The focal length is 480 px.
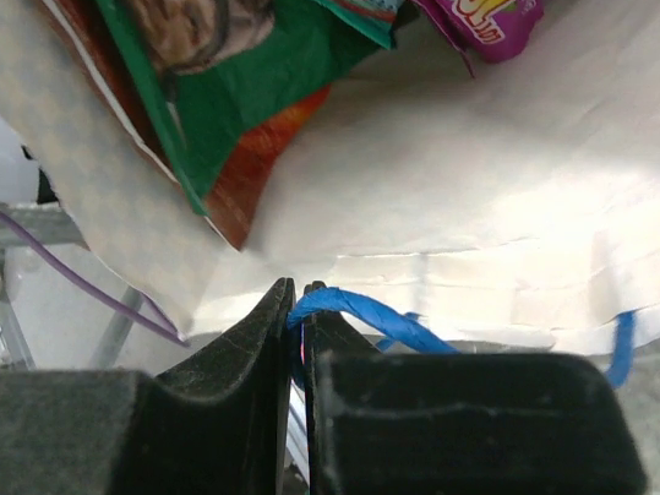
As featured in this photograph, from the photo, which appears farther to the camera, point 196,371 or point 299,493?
point 299,493

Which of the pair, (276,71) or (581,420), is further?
(276,71)

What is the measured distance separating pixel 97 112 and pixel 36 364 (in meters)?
0.647

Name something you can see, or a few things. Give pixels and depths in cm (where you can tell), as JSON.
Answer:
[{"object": "green packet", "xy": [238, 74], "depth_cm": 27.2}, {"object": "orange-red packet", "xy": [267, 163]}]

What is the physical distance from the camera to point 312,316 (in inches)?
4.26

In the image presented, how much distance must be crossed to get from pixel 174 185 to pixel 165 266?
49 mm

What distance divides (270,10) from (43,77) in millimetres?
120

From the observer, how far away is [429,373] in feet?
0.113

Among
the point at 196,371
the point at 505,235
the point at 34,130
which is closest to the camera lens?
the point at 196,371

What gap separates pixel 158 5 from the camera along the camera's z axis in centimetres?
22.2

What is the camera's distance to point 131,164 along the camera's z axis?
264 mm

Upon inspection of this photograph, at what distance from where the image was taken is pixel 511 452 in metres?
0.031

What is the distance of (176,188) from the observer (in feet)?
0.944

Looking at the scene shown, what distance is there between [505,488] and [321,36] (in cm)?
29.1

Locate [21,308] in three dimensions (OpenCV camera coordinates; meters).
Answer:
(-0.490, 0.096, 0.750)

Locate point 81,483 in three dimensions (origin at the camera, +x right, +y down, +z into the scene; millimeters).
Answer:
(-15, 14, 29)

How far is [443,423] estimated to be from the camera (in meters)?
0.032

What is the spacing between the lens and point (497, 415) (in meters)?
0.032
